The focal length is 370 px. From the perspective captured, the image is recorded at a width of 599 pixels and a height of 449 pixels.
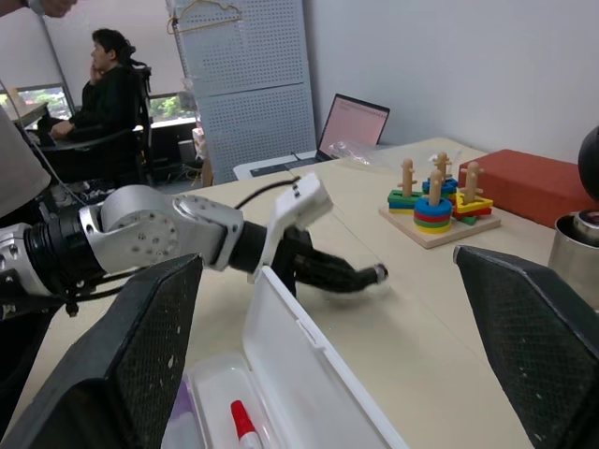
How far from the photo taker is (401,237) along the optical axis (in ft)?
1.815

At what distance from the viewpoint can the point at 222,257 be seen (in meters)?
0.341

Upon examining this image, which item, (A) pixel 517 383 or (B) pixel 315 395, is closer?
(A) pixel 517 383

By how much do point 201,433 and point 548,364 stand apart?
0.967ft

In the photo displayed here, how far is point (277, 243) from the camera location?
1.097 feet

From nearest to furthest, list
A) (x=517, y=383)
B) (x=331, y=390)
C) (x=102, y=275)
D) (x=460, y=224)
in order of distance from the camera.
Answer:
(x=517, y=383) → (x=331, y=390) → (x=102, y=275) → (x=460, y=224)

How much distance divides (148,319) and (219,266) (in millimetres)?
283

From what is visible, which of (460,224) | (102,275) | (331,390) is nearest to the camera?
(331,390)

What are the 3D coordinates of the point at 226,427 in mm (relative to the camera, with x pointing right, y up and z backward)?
(-57, -163, -297)

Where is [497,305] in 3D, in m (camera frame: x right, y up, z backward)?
(0.045, -0.018, -0.082)

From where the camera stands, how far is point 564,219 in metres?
0.427

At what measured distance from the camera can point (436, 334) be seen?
1.232 feet

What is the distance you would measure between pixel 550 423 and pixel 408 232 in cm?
50.3

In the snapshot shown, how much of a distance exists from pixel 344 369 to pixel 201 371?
0.656ft

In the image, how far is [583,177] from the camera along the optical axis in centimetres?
46.9

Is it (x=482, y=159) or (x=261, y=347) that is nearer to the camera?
(x=261, y=347)

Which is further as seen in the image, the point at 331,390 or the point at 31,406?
the point at 331,390

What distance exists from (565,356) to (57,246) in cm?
32.2

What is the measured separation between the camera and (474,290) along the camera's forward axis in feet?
0.308

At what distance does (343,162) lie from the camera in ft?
2.906

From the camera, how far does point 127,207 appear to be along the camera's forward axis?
291 mm

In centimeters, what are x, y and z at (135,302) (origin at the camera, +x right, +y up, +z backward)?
(-3.0, -1.4, -7.0)

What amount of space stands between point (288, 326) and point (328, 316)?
14.3cm
